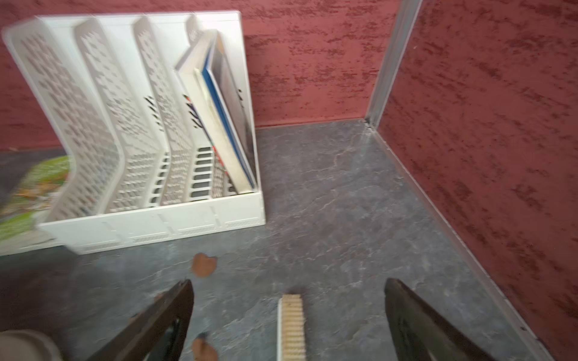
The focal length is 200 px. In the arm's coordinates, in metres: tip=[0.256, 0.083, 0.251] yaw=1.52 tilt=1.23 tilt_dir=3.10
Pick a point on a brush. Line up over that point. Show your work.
Brush: pixel (290, 325)
Going straight down, the gripper lands at: (292, 351)
Offset right in the picture ≈ -0.001 m
Offset up in the picture ≈ 0.025 m
Picture right, in the arm's axes = (cos(yaw), sin(yaw)) = (cos(1.52), sin(1.52)) = (0.051, 0.999)
Picture up, in the arm's axes = (-sin(yaw), cos(yaw)) = (-0.999, 0.051)
Move = offset right * picture right + offset up * picture up = -0.001 * (0.051, 0.999) + 0.025 * (-0.999, 0.051) = (-0.025, 0.000) m
New position = tip + move = (0.256, 0.083) + (-0.025, 0.000) = (0.231, 0.083) m
Distance to move = sqrt((-0.025)^2 + 0.000^2) = 0.025 m
Lined up before moving (within 0.02 m)? 0.025 >= 0.02, so no
